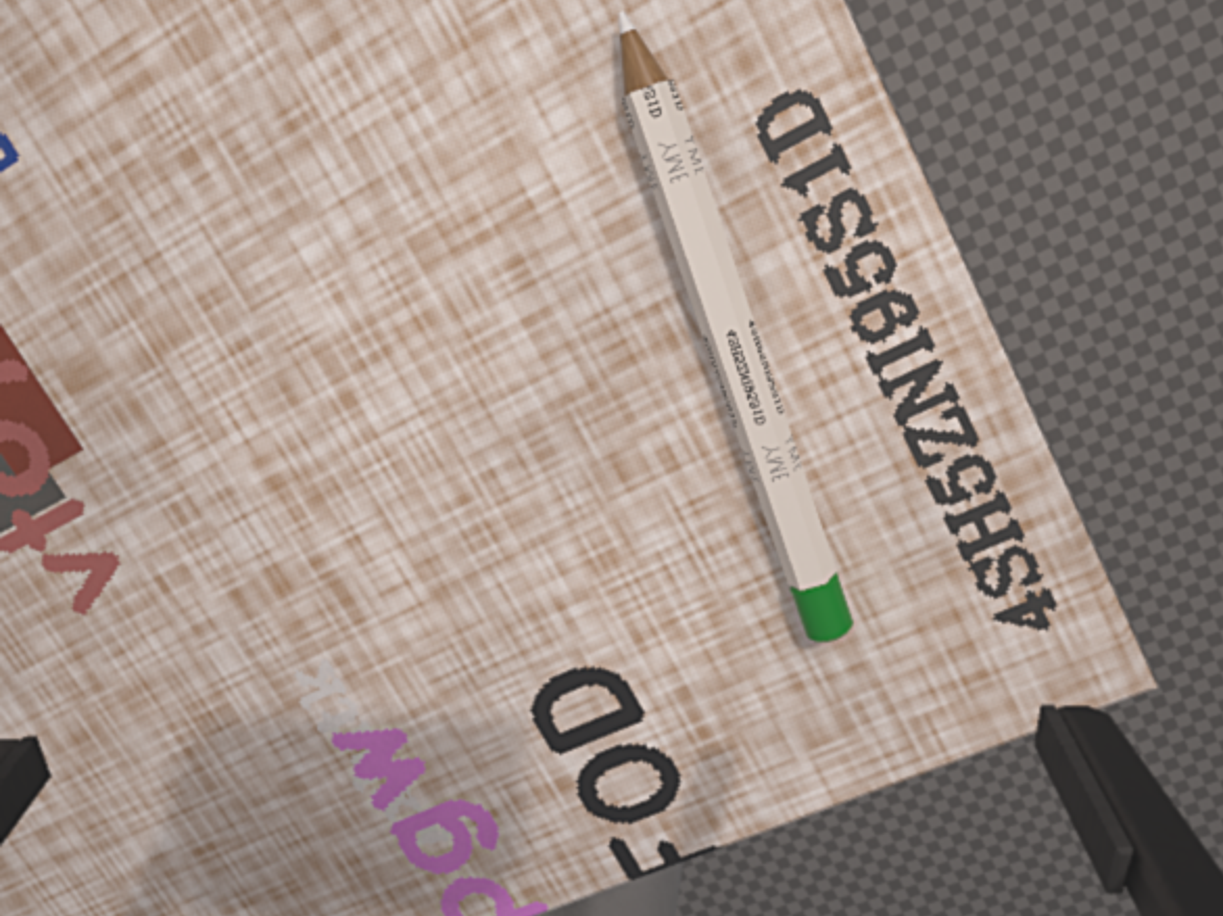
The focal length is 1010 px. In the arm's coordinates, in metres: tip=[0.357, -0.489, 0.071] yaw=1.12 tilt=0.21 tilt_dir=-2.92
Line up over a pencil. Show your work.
Pencil: at (731, 336)
Where the gripper would land: (670, 435)
Error right in the picture: about 0.014 m
Error up in the picture: about 0.022 m
Picture right, in the arm's axes = (cos(yaw), sin(yaw)) = (cos(1.12), sin(1.12)) = (0.436, 0.900)
Picture up, in the arm's axes = (-sin(yaw), cos(yaw)) = (-0.900, 0.436)
Move = error right * picture right + error up * picture up = 0.014 * (0.436, 0.900) + 0.022 * (-0.900, 0.436) = (-0.014, 0.022) m
Goal = tip + move = (0.357, -0.489) + (-0.014, 0.022) = (0.343, -0.467) m
Length of the move = sqrt((-0.014)^2 + 0.022^2) = 0.026 m
Lined up already (within 0.02 m)? 0.026 >= 0.02, so no
